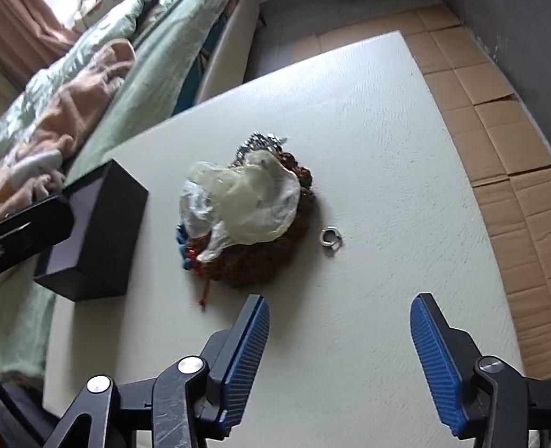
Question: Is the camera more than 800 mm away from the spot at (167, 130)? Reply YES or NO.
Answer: NO

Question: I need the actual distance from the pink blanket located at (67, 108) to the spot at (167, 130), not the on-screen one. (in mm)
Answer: 357 mm

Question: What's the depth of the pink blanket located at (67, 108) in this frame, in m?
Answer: 0.543 m

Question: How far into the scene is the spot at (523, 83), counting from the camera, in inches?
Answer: 23.7 in

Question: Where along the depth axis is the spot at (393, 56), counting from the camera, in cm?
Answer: 26.0 cm

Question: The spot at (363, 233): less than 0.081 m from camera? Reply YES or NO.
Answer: NO

